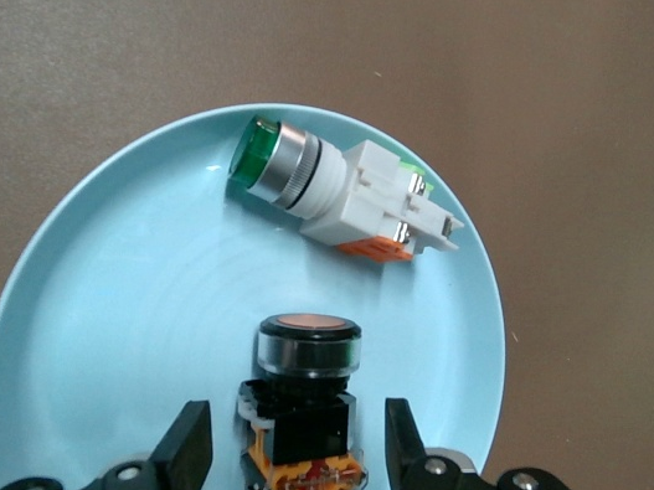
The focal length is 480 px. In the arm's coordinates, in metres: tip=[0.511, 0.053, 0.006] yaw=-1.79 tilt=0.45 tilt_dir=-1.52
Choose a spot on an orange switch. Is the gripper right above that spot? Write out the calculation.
Orange switch: at (307, 403)
Where the gripper would land: (299, 422)
Error right in the picture ≈ -0.001 m
Error up in the picture ≈ 0.010 m
Picture right, in the arm's axes = (cos(yaw), sin(yaw)) = (cos(-1.79), sin(-1.79)) = (-0.217, -0.976)
Picture up, in the arm's axes = (-sin(yaw), cos(yaw)) = (0.976, -0.217)
Move = error right × picture right + error up × picture up = -0.001 × (-0.217, -0.976) + 0.010 × (0.976, -0.217) = (0.010, -0.001) m
New position = tip + move = (0.511, 0.053) + (0.010, -0.001) = (0.521, 0.052) m
Length of the move = √(0.010² + (-0.001)²) = 0.010 m
Lined up (within 0.02 m)? 0.010 < 0.02, so yes
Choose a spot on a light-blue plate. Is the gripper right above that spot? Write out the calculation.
Light-blue plate: at (116, 311)
Where the gripper would land: (299, 422)
Error right in the picture ≈ -0.057 m
Error up in the picture ≈ 0.041 m
Picture right, in the arm's axes = (cos(yaw), sin(yaw)) = (cos(-1.79), sin(-1.79)) = (-0.217, -0.976)
Picture up, in the arm's axes = (-sin(yaw), cos(yaw)) = (0.976, -0.217)
Move = error right × picture right + error up × picture up = -0.057 × (-0.217, -0.976) + 0.041 × (0.976, -0.217) = (0.052, 0.047) m
New position = tip + move = (0.511, 0.053) + (0.052, 0.047) = (0.563, 0.100) m
Length of the move = √(0.052² + 0.047²) = 0.070 m
Lined up (within 0.02 m)? 0.070 ≥ 0.02, so no
